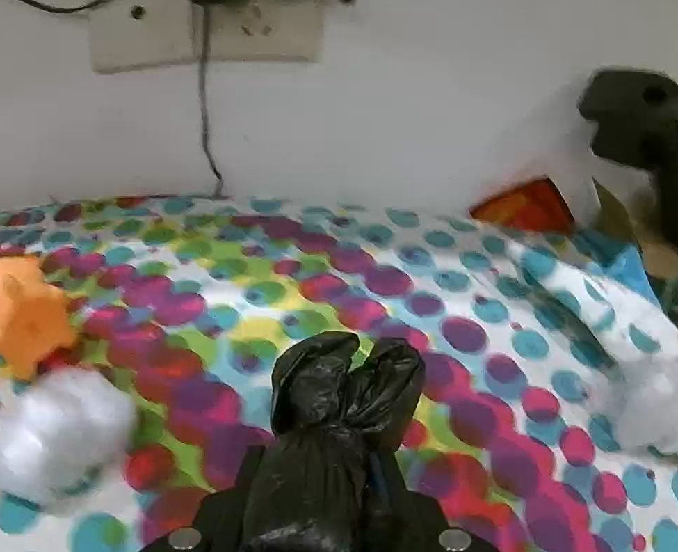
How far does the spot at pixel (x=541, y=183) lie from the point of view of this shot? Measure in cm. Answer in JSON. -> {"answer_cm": 30.7}
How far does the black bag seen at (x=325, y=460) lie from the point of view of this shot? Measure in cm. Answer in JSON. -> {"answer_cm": 9.0}
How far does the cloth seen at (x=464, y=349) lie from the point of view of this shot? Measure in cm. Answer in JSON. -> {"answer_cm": 21.9}
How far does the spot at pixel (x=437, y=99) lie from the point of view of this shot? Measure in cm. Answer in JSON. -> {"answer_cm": 29.2}
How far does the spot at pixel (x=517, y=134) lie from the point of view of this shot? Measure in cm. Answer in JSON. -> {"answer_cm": 30.4}
